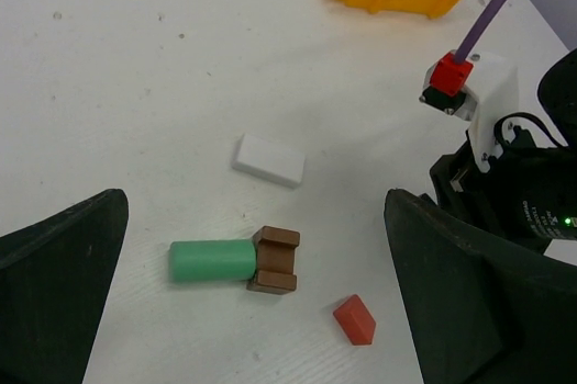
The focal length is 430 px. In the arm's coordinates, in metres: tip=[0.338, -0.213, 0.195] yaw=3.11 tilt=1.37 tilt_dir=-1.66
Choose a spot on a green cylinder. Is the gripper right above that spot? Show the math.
Green cylinder: pixel (196, 260)
Spot straight below the gripper: (184, 308)
Error right in the image ≈ 0.002 m
Error up in the image ≈ 0.028 m
Image right, in the arm's axes = (cos(yaw), sin(yaw)) = (cos(3.11), sin(3.11)) = (-1.000, 0.032)
Image up, in the arm's axes = (-sin(yaw), cos(yaw)) = (-0.032, -1.000)
Move = error right · image right + error up · image up = 0.002 · (-1.000, 0.032) + 0.028 · (-0.032, -1.000) = (-0.003, -0.028) m
Target = tip + move = (0.338, -0.213) + (-0.003, -0.028) = (0.335, -0.241) m
Length of the move = √((-0.003)² + (-0.028)²) = 0.028 m
Lined up (within 0.02 m)? 0.028 ≥ 0.02, so no
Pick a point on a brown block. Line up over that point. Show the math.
Brown block: pixel (276, 244)
Spot straight below the gripper: (184, 308)
Error right in the image ≈ 0.063 m
Error up in the image ≈ 0.046 m
Image right, in the arm's axes = (cos(yaw), sin(yaw)) = (cos(3.11), sin(3.11)) = (-1.000, 0.032)
Image up, in the arm's axes = (-sin(yaw), cos(yaw)) = (-0.032, -1.000)
Move = error right · image right + error up · image up = 0.063 · (-1.000, 0.032) + 0.046 · (-0.032, -1.000) = (-0.064, -0.044) m
Target = tip + move = (0.338, -0.213) + (-0.064, -0.044) = (0.274, -0.257) m
Length of the move = √((-0.064)² + (-0.044)²) = 0.078 m
Already lined up (within 0.02 m)? 0.078 ≥ 0.02, so no
